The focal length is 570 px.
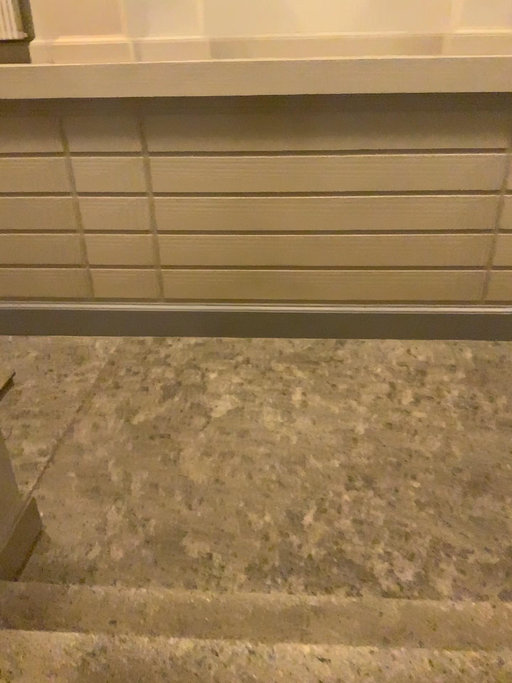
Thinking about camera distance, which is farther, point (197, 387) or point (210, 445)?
point (197, 387)

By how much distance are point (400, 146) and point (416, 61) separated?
0.57 metres

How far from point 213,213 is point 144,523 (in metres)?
2.47

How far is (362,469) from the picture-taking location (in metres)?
3.44

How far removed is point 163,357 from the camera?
469cm

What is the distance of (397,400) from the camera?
409 cm

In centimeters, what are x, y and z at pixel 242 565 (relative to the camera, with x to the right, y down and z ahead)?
(-6, 113, 276)

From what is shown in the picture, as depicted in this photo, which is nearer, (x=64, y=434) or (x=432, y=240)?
(x=64, y=434)

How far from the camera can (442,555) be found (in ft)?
9.33

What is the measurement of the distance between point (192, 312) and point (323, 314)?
1.13 m

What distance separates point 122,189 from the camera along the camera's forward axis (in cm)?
447

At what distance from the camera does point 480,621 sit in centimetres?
236

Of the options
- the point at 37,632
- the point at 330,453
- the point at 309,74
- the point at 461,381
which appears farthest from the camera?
the point at 461,381

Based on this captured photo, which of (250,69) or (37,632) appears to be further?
(250,69)

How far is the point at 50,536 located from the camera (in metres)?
3.00

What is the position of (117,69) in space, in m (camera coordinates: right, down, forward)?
(-0.96, -1.86, 3.98)

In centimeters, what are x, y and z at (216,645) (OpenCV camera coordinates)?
(-15, 119, 217)

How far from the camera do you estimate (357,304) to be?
482 cm

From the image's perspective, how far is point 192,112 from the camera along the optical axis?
417cm

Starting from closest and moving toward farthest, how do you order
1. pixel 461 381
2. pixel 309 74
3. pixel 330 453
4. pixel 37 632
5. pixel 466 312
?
1. pixel 37 632
2. pixel 330 453
3. pixel 309 74
4. pixel 461 381
5. pixel 466 312

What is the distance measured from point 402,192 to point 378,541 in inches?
104

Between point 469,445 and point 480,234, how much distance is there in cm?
176

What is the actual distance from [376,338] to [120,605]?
312 centimetres
